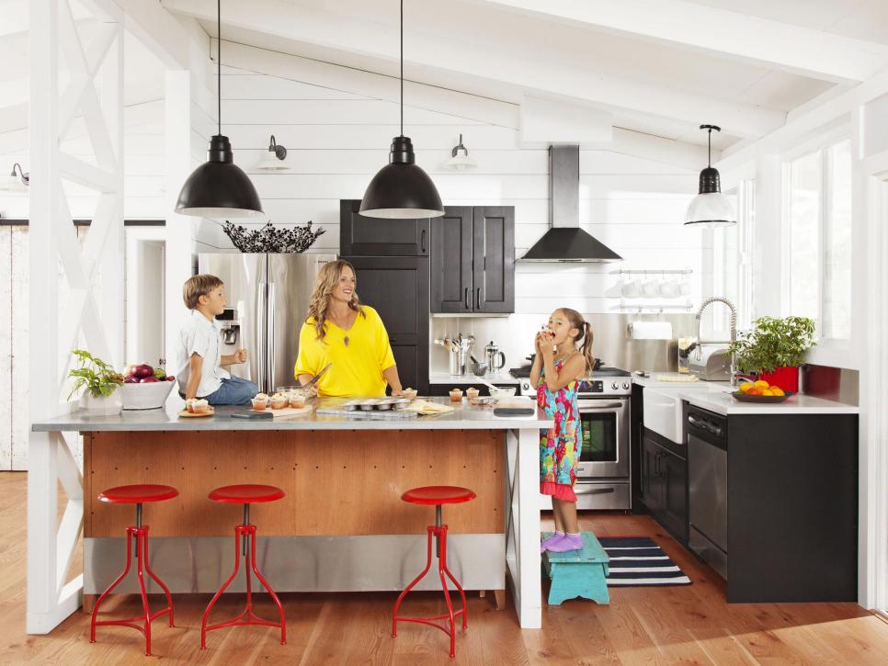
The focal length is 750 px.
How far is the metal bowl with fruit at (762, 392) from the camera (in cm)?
388.9
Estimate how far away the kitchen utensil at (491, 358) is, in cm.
603.9
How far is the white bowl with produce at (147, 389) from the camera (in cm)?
352.7
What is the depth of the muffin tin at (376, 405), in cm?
339.1
